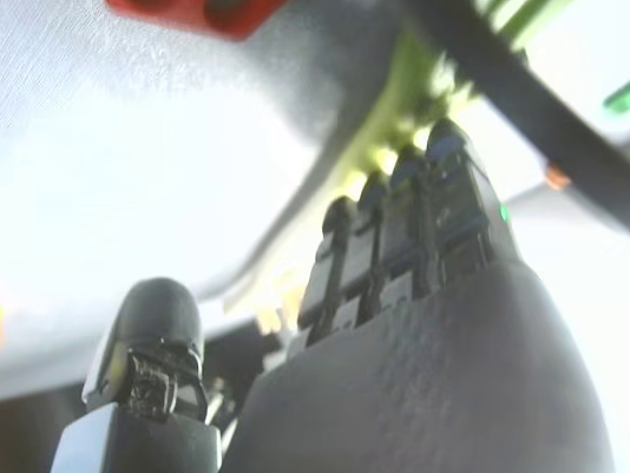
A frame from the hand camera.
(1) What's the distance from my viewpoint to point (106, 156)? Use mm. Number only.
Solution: 141
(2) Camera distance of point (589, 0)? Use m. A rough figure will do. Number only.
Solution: 0.16
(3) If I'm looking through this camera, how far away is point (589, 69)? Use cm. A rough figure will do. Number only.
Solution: 22
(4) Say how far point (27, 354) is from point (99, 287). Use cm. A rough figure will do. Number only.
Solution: 19
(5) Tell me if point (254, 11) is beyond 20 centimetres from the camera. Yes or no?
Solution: No
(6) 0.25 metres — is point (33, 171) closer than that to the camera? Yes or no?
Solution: Yes
